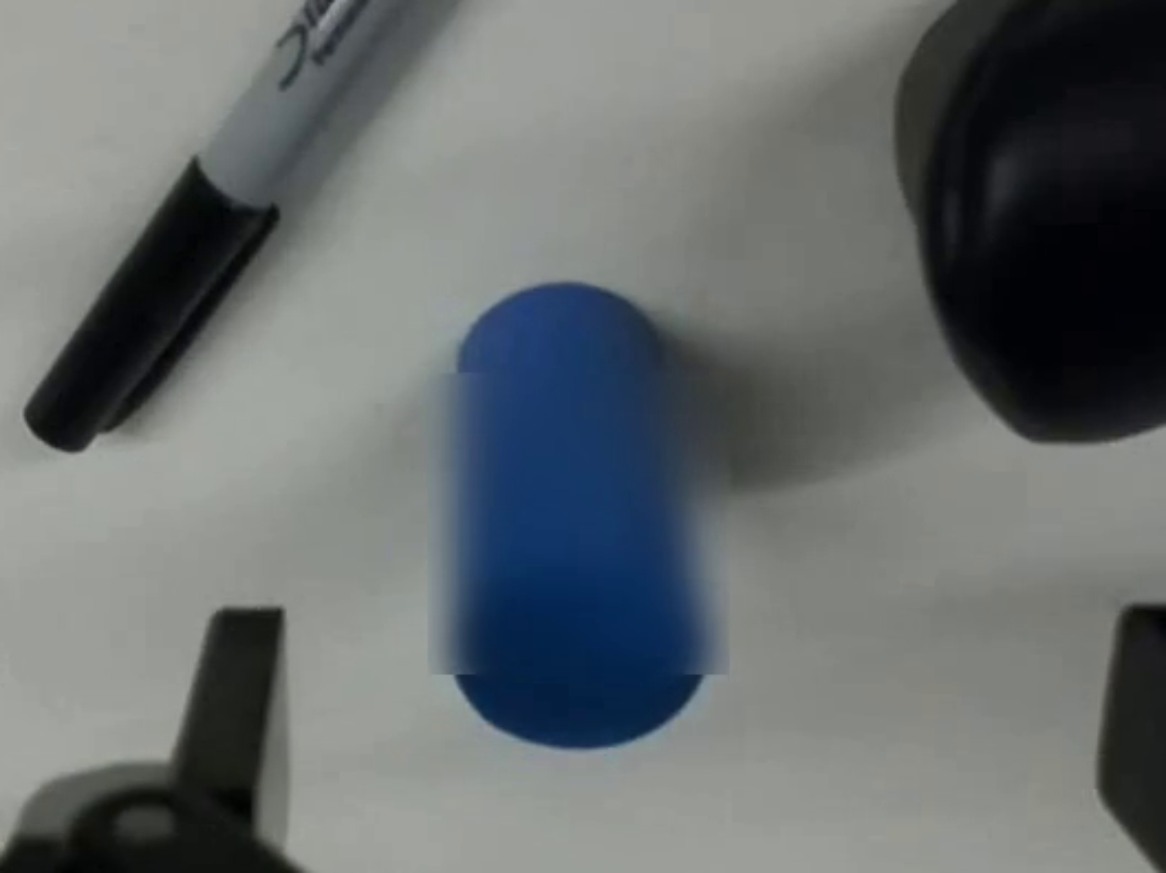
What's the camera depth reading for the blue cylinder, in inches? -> 6.8 inches
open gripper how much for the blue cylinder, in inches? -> 1.0 inches
